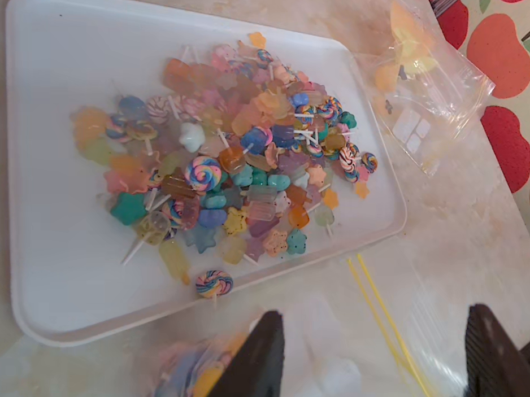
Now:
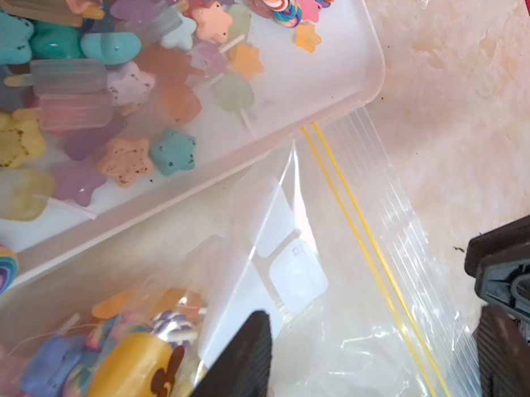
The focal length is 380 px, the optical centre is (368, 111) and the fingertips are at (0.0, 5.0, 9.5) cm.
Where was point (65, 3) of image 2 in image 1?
[266, 160]
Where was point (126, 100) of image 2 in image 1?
[279, 210]
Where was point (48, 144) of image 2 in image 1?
[246, 226]
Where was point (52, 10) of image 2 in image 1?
[261, 163]
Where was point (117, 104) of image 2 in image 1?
[276, 211]
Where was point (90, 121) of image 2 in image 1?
[265, 217]
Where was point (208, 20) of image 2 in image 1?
[315, 174]
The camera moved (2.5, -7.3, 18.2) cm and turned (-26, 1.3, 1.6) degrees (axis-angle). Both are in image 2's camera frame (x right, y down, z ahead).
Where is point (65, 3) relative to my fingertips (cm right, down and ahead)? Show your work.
In image 1: (266, 160)
Lens distortion: small
With the camera's turn undone = (266, 160) rotated by (26, -1.3, -1.6) degrees = (251, -14)
Parallax in x = 251 - 65 = 186 px
Pixels from centre = 251 - 368 = -117 px
Depth = (focal length * move right - pixels from centre * move ahead) / parallax = (380 * 2.5 - (-117) * 18.2) / 186 = (950 - (-2129.4)) / 186 = 3079.4 / 186 = 16.6 cm
Right of the camera: about -13.3 cm
Down from the camera: about -4.4 cm
Offset = (right, down, depth) - fingertips = (-13.3, -4.4, 16.6) - (0.0, 5.0, 9.5) = (-13.3, -9.4, 7.1) cm
Between the fingers? no
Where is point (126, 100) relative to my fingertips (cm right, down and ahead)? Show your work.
In image 1: (279, 210)
Lens distortion: small
With the camera's turn undone = (279, 210) rotated by (26, -1.3, -1.6) degrees = (271, 37)
Parallax in x = 271 - 126 = 145 px
Pixels from centre = 271 - 368 = -97 px
Depth = (focal length * move right - pixels from centre * move ahead) / parallax = (380 * 2.5 - (-97) * 18.2) / 145 = (950 - (-1765.4)) / 145 = 2715.4 / 145 = 18.7 cm
Right of the camera = (x - centre x) * depth / focal length = (126 - 368) * 18.7 / 380 = -11.9 cm
Down from the camera = (y - centre y) * depth / focal length = (100 - 111) * 18.7 / 380 = -0.5 cm
Offset = (right, down, depth) - fingertips = (-11.9, -0.5, 18.7) - (0.0, 5.0, 9.5) = (-11.9, -5.5, 9.2) cm
Between the fingers? no
